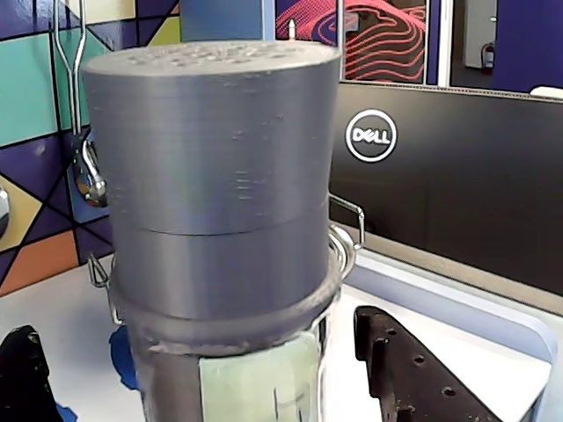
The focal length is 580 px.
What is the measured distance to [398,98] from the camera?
0.589 metres

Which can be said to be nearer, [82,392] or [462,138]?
[82,392]

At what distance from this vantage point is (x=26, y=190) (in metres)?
0.278

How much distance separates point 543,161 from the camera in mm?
548

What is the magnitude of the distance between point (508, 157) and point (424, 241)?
127mm

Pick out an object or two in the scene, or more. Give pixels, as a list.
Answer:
- gray salt shaker (215, 176)

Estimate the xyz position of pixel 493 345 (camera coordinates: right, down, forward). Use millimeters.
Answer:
(80, 57, 235)

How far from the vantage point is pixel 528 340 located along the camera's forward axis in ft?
0.759

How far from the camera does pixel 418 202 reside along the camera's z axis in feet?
1.996

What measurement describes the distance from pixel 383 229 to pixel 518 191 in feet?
0.496

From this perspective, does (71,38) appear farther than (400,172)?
No

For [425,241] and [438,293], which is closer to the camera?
[438,293]

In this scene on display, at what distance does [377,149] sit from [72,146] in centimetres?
38.1

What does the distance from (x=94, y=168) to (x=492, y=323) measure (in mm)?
197

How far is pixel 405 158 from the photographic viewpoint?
601 mm

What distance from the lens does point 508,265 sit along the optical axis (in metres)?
0.583

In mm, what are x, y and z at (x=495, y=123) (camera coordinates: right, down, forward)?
(192, -84, 559)

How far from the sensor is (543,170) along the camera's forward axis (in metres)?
0.549
